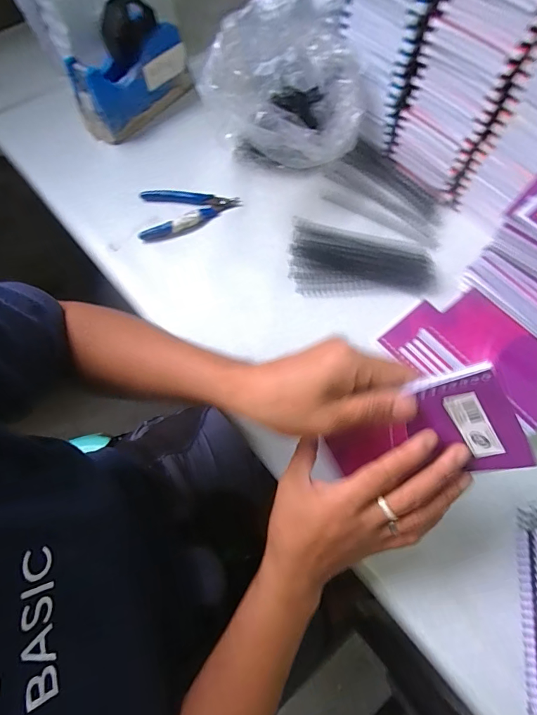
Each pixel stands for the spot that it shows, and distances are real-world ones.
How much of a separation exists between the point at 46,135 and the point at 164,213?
0.23 m

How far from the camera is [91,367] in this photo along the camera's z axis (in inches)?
11.81

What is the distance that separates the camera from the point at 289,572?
0.922ft

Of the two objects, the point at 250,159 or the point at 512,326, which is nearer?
the point at 512,326

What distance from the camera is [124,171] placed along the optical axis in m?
0.52

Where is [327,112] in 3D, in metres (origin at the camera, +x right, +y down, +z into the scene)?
(0.069, -0.290, 0.466)

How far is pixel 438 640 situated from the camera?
319 mm

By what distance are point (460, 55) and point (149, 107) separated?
39.0cm

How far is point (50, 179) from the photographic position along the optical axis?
20.29 inches

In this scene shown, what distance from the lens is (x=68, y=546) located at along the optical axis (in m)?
0.24

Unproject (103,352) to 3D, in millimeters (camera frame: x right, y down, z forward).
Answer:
(-128, -4, 306)

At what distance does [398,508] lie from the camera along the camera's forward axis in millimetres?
261

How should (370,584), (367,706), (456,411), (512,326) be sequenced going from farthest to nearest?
(367,706) > (512,326) > (370,584) > (456,411)

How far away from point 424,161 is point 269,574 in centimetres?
47.0

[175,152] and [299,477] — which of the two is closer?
[299,477]

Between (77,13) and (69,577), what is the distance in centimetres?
65.2

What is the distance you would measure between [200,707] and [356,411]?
0.760 feet

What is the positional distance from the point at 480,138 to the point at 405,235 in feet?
0.38

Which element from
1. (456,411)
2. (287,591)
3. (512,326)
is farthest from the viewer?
(512,326)

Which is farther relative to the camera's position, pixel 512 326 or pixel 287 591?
pixel 512 326

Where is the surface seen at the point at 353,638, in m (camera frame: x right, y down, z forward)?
(0.176, 0.579, 0.811)

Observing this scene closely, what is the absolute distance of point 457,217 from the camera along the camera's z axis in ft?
1.60

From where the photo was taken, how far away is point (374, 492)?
262mm
